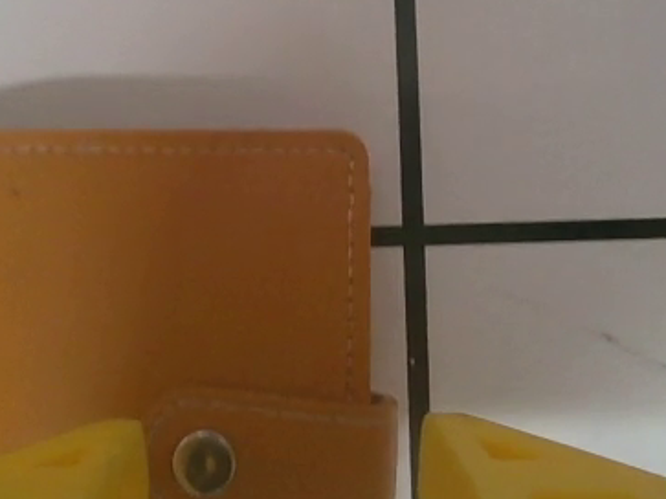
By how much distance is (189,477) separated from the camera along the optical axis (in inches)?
4.15

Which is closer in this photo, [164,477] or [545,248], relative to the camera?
[164,477]

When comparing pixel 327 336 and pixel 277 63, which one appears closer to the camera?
pixel 327 336

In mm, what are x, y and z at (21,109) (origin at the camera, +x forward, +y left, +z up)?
(129, 58, 26)

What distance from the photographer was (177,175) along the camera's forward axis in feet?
0.347

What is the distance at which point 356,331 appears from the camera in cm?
10.7

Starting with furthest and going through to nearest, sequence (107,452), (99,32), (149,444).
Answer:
(99,32) → (149,444) → (107,452)

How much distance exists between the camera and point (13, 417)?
106 millimetres

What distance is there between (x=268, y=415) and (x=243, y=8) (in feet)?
0.242

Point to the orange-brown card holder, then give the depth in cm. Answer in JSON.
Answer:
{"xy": [140, 290], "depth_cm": 10.6}

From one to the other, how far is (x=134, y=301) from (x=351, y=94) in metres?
0.056

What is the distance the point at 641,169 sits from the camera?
0.138 metres

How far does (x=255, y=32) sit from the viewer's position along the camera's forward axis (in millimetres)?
132

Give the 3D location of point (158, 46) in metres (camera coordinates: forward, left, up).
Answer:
(0.130, 0.032, 0.038)

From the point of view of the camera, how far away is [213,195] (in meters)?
0.105

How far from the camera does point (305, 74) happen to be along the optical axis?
0.133 m

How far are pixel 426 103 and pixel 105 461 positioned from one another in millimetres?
86
